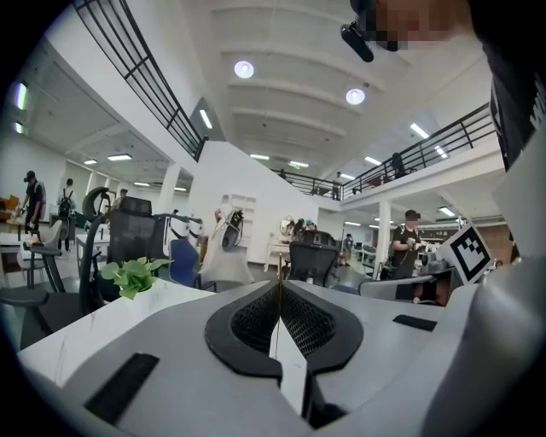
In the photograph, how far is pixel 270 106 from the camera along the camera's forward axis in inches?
165.81

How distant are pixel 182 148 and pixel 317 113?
497.3 centimetres

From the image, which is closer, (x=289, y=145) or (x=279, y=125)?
(x=279, y=125)

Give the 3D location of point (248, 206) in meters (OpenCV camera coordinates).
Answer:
(-0.708, -0.282, 3.345)

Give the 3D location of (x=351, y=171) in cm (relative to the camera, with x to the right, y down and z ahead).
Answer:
(447.5, -268.9, 671.9)

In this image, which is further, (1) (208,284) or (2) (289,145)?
(2) (289,145)

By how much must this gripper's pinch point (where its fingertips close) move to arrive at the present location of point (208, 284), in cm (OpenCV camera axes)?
(-68.5, 62.4, 102.5)

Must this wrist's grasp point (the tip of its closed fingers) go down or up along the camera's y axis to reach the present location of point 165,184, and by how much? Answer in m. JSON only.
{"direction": "up", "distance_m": 0.826}

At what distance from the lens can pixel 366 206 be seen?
160.61 inches

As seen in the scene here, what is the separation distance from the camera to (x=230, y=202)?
3.246 m

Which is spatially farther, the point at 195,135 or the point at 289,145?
the point at 289,145

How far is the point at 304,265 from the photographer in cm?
130.2

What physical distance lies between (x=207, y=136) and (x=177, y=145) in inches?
64.56

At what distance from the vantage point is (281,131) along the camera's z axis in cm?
542.5

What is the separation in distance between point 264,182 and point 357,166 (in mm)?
5806

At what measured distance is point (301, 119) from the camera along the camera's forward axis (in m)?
4.669

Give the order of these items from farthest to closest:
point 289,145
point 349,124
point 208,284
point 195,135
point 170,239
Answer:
point 289,145 → point 349,124 → point 195,135 → point 170,239 → point 208,284

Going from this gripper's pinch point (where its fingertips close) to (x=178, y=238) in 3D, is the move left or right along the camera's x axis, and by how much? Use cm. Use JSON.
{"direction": "left", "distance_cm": 190.5}

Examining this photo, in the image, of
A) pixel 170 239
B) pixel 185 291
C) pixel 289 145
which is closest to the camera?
pixel 185 291

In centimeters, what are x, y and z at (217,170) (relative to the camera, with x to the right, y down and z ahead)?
(-164.6, -135.7, 339.1)

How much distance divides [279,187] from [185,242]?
9.320 ft

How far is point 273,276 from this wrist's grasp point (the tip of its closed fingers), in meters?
2.986

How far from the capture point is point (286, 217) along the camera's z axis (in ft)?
11.686

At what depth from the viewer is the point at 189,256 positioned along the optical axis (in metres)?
1.262

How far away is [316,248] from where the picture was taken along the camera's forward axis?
122.3 centimetres

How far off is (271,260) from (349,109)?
19.898 feet

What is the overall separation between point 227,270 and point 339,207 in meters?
5.383
